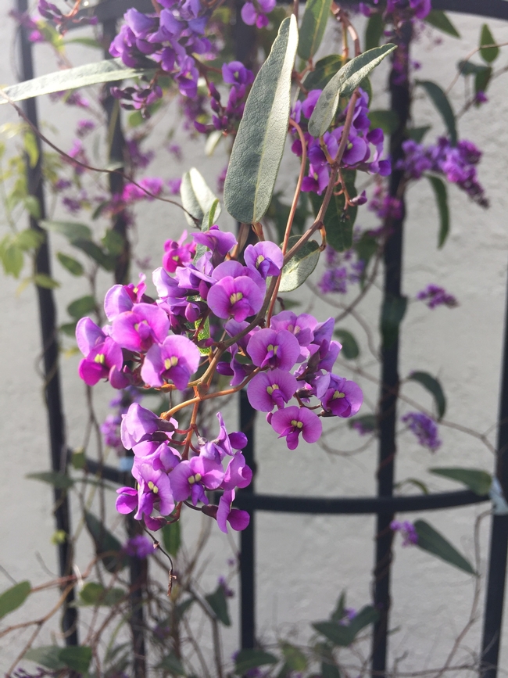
1. Compute the real length of the green leaf at x=262, y=132. [m] Digits only.
0.062
2. The purple flower at x=170, y=362 — how wide is it in reality? [m] Digits only.
0.016
3. What's the green leaf at x=262, y=132's width? [m] Digits only.
0.014
4. So how far away from us is the green leaf at x=262, y=132 in this picture? [m] Digits only.
0.276
